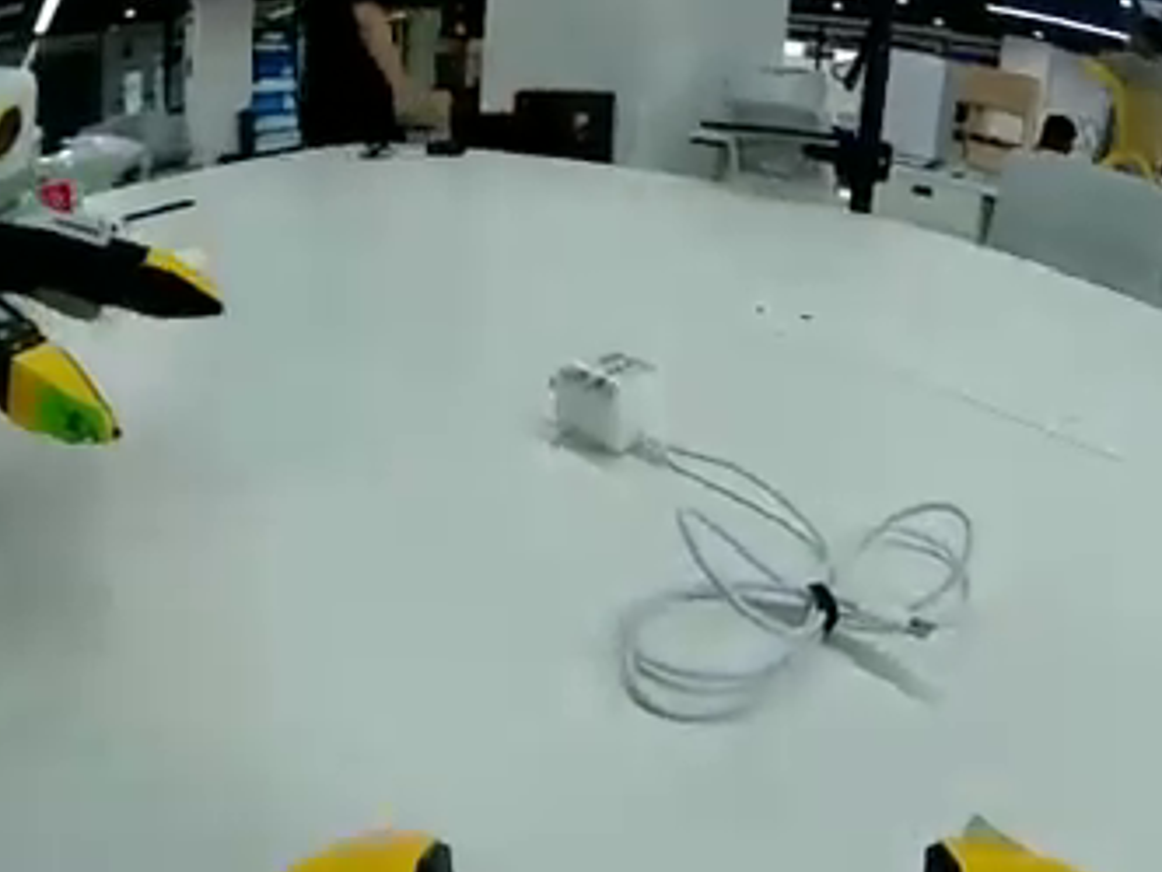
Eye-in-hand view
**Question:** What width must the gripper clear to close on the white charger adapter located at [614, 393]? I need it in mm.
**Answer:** 51 mm, roughly.

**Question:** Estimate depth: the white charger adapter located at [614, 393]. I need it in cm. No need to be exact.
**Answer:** Somewhere near 32 cm.

